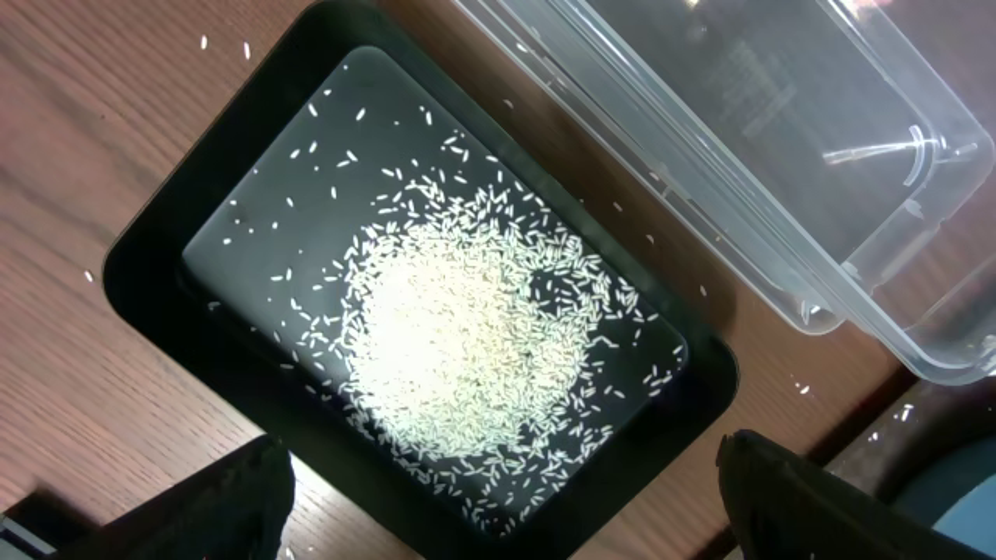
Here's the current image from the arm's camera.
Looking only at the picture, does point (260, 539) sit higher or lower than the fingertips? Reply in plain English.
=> In the picture, point (260, 539) appears lower than the fingertips.
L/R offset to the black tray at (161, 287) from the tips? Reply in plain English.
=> The side-to-side move that centers the gripper on the black tray at (161, 287) is 17.7 cm left.
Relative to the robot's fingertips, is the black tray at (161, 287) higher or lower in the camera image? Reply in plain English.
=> The black tray at (161, 287) is higher in the camera image.
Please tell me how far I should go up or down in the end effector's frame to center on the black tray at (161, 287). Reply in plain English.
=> For the arm to point straight at the black tray at (161, 287), its up/down shift in the gripper frame is 4.5 cm down.
